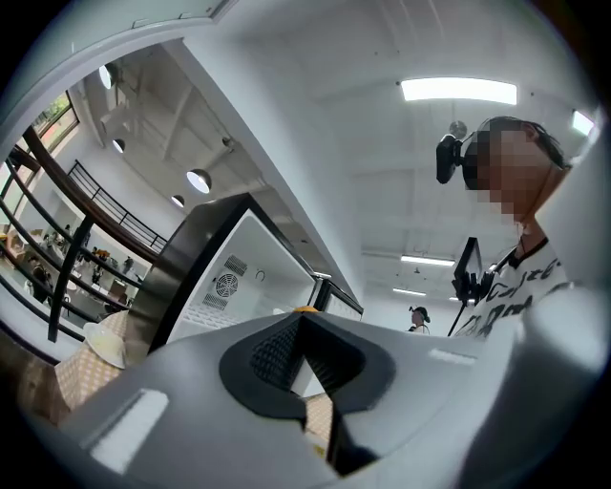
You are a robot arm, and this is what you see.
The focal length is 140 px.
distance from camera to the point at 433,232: 2.85 m.
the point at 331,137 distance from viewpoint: 2.13 m.
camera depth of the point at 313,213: 1.92 m.
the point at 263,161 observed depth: 1.27 m.
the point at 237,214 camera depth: 0.24 m.
